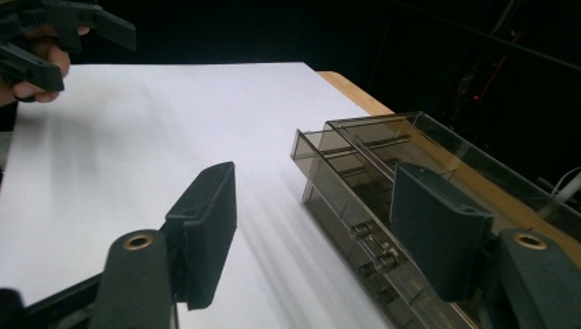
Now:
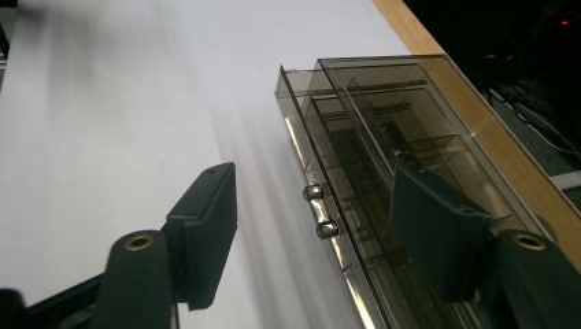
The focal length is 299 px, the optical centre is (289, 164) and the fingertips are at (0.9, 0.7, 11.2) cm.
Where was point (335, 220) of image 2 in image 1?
[390, 252]
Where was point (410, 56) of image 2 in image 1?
[394, 115]
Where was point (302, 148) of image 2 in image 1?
[331, 197]
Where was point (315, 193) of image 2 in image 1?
[364, 231]
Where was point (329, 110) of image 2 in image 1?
[342, 168]
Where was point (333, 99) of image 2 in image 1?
[343, 156]
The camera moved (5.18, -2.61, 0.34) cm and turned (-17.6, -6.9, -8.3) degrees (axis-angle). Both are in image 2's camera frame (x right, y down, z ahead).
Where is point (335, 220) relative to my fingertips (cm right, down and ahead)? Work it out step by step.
Same point in image 1: (390, 252)
Lens distortion: small
With the camera's turn undone = (390, 252) rotated by (17.6, 6.9, 8.3) degrees = (419, 176)
Shift in x = 419 - 335 = 84 px
Pixels from centre = 419 - 289 = 130 px
Depth = (focal length * move right - pixels from centre * move ahead) / shift = (299 * 5.18 - 130 * 0.34) / 84 = (1548.82 - 44.2) / 84 = 1504.62 / 84 = 17.9 cm
Right of the camera = (x - centre x) * depth / focal length = (335 - 289) * 17.9 / 299 = 2.8 cm
Down from the camera = (y - centre y) * depth / focal length = (220 - 164) * 17.9 / 299 = 3.4 cm
Offset = (right, down, depth) - fingertips = (2.8, 3.4, 17.9) - (0.9, 0.7, 11.2) = (1.9, 2.7, 6.7) cm
Between the fingers? no
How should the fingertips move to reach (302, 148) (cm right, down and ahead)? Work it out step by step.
Same point in image 1: (331, 197)
Lens distortion: small
With the camera's turn undone = (331, 197) rotated by (17.6, 6.9, 8.3) degrees = (371, 113)
Shift in x = 371 - 302 = 69 px
Pixels from centre = 371 - 289 = 82 px
Depth = (focal length * move right - pixels from centre * move ahead) / shift = (299 * 5.18 - 82 * 0.34) / 69 = (1548.82 - 27.88) / 69 = 1520.94 / 69 = 22.0 cm
Right of the camera = (x - centre x) * depth / focal length = (302 - 289) * 22.0 / 299 = 1.0 cm
Down from the camera = (y - centre y) * depth / focal length = (148 - 164) * 22.0 / 299 = -1.2 cm
Offset = (right, down, depth) - fingertips = (1.0, -1.2, 22.0) - (0.9, 0.7, 11.2) = (0.1, -1.9, 10.8) cm
Between the fingers? no
